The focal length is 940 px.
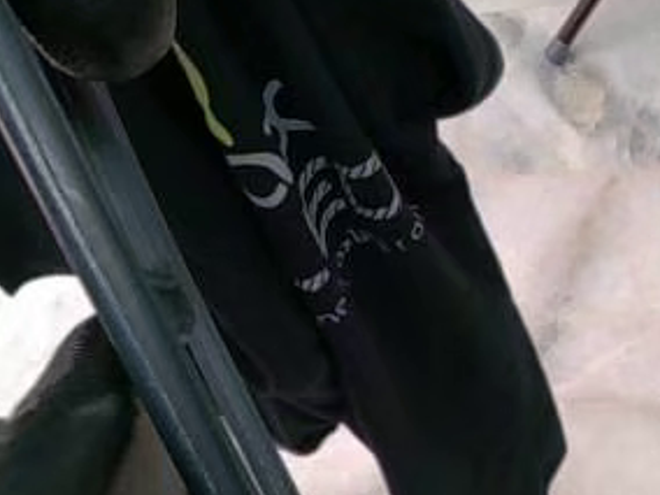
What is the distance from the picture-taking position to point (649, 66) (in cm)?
110.1

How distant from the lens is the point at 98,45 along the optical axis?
0.09 metres

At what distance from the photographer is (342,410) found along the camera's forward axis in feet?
1.44

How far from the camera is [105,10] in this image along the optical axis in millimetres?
93

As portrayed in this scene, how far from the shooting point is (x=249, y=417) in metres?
0.09

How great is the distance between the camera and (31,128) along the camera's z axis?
89 millimetres

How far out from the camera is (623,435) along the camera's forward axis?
82.6 centimetres

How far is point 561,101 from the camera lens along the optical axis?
1.12m
